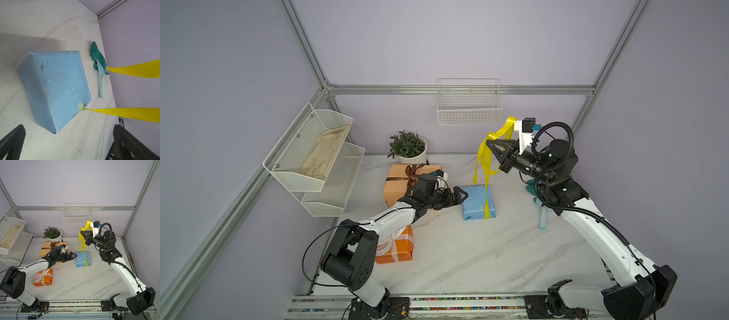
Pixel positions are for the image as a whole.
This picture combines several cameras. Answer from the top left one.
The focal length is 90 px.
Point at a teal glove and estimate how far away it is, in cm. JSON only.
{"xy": [97, 55], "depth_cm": 49.8}
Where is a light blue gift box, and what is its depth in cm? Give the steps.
Pixel: (55, 88)
Edge pixels: (46, 52), (65, 124)
Span in the image = sqrt((65 - 46)^2 + (124 - 52)^2) = 74 px
True span: about 13.1 cm
Distance = focal length * true span / span in the image = 90 * 13.1 / 74 = 15.9 cm
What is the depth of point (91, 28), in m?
0.511
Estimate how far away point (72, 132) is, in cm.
28.3
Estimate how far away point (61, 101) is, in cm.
17.0
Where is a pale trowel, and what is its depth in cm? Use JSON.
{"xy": [102, 86], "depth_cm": 45.1}
